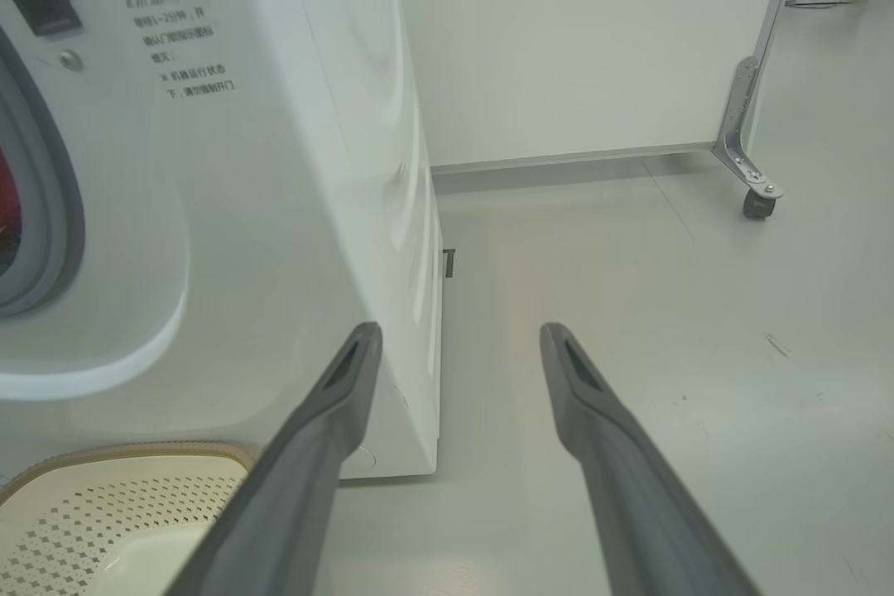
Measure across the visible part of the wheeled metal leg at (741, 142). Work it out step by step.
True size ~ 23.3 cm
Endpoints: (732, 85), (755, 218)
Size in the image = sqrt((755 - 732)**2 + (218 - 85)**2) = 135 px
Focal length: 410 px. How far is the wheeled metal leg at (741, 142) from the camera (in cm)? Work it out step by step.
Depth = focal length * true size / size in the image = 410 * 23.3 / 135 = 70.8 cm
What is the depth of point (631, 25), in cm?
61.4
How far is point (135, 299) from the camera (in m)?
0.257
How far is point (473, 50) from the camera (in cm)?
64.6
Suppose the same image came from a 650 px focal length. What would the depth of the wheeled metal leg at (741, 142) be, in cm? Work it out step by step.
Depth = focal length * true size / size in the image = 650 * 23.3 / 135 = 112.2 cm
